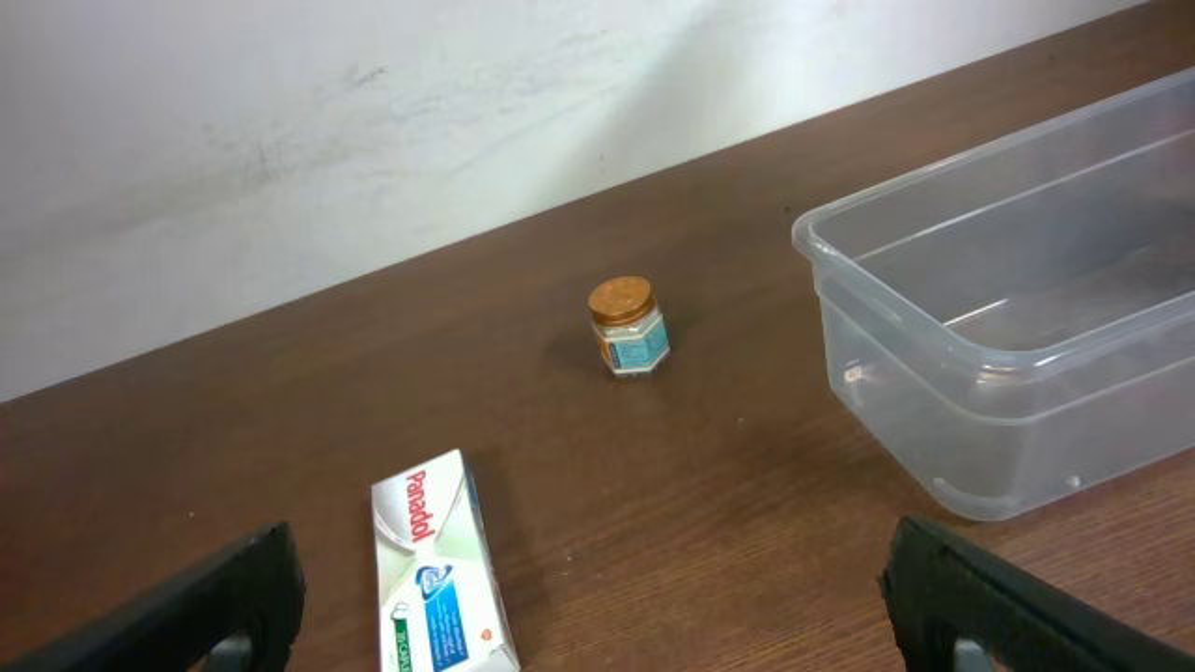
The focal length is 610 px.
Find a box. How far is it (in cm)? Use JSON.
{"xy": [1005, 262], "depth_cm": 32.8}
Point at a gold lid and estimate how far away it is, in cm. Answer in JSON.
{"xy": [620, 299], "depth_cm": 36.8}
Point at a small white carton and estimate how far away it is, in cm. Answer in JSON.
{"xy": [445, 633], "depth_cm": 24.2}
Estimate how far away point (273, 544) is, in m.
0.088
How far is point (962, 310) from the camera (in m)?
0.340
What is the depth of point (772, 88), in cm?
61.7
